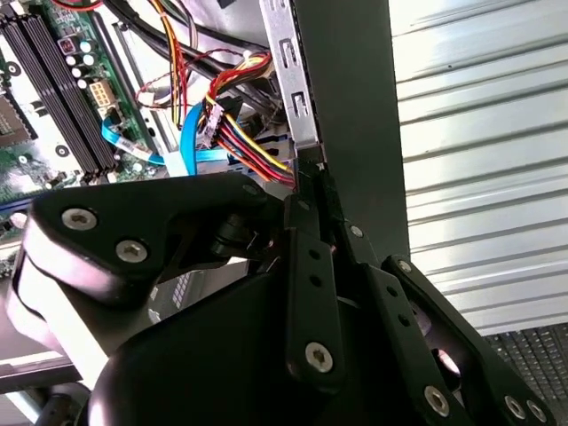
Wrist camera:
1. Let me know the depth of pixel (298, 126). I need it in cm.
16.4 centimeters.
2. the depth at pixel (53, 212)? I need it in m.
0.069 meters.
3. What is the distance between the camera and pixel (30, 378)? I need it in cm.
25.0 centimeters.
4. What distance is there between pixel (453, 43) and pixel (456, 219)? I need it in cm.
18.8 centimeters.
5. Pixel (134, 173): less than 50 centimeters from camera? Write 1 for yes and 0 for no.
1
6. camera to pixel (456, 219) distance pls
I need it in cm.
39.6 centimeters.
